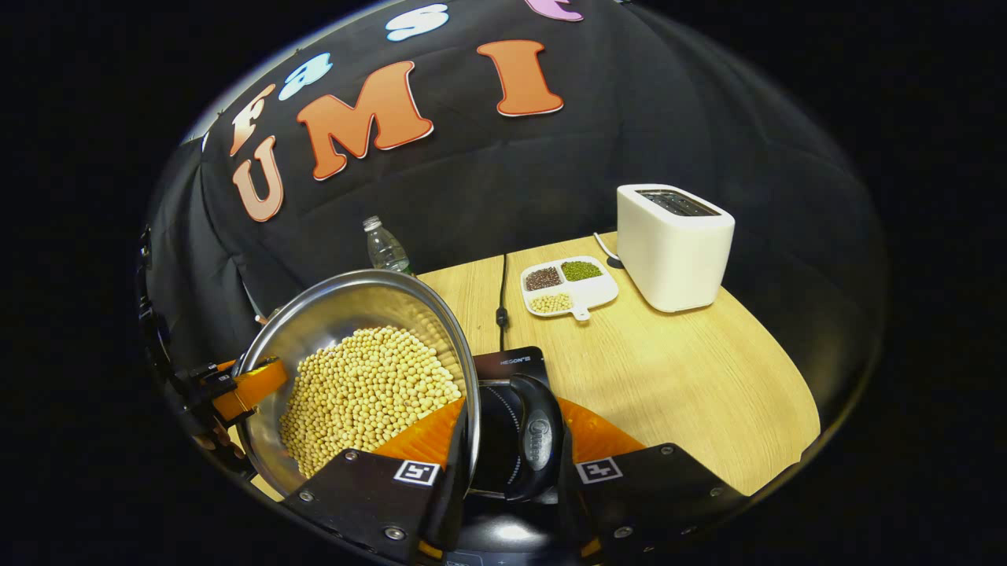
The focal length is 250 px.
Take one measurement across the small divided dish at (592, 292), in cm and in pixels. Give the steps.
Physical span ≈ 15.3 cm
Edge pixels: (523, 298), (615, 282)
Span in pixels = √((615 - 523)² + (298 - 282)²) = 93 px
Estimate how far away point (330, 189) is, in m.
0.512
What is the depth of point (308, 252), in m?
0.635
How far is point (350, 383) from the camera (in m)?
0.186
